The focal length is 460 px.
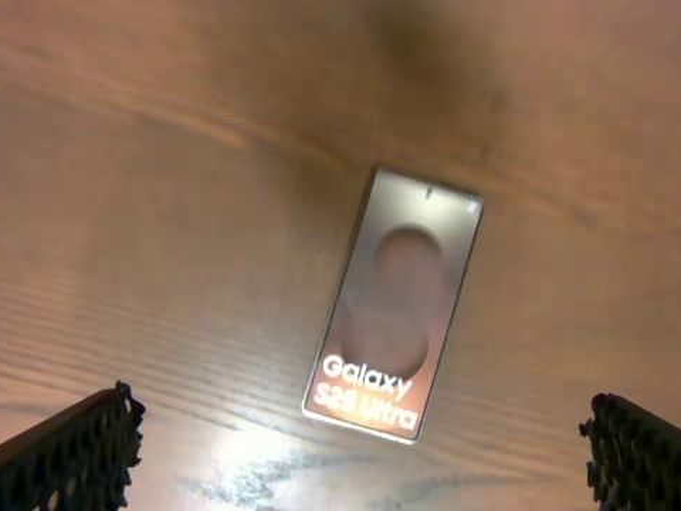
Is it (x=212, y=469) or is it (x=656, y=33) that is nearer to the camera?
(x=212, y=469)

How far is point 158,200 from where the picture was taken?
0.302m

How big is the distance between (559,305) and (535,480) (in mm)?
119

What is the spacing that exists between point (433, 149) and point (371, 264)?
0.090 meters

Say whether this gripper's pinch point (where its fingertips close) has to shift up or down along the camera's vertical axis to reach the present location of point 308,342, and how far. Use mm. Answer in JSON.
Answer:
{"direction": "down", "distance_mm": 23}

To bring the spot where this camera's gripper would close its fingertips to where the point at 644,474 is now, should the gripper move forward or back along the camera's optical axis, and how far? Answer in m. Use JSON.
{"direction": "back", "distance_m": 0.020}

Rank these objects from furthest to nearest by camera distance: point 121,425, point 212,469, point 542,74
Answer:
1. point 542,74
2. point 212,469
3. point 121,425

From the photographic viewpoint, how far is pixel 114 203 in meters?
0.301

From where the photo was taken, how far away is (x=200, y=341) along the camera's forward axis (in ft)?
0.978

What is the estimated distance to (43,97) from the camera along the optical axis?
303 millimetres

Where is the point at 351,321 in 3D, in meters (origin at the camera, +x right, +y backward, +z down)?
(0.007, -0.296, 0.042)

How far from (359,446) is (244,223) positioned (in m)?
0.162

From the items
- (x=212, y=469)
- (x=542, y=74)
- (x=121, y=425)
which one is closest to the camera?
(x=121, y=425)

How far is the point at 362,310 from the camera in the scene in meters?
0.296

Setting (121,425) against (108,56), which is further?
(108,56)

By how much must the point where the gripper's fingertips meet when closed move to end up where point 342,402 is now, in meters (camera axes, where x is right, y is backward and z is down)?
(-0.004, -0.196, 0.059)

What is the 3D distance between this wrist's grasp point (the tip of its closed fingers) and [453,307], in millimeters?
211

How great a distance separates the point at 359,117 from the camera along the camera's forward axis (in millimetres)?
310

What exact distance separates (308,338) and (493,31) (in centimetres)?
24.8

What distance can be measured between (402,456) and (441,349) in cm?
7.5

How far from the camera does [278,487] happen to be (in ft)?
0.967

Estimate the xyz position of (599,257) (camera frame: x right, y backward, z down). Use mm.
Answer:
(182, -310, 1)

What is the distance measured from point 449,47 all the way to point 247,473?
31.3 cm

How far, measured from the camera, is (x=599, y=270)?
310 mm

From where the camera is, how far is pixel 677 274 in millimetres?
312

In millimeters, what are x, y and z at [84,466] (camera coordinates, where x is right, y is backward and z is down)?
(-43, -81, 36)
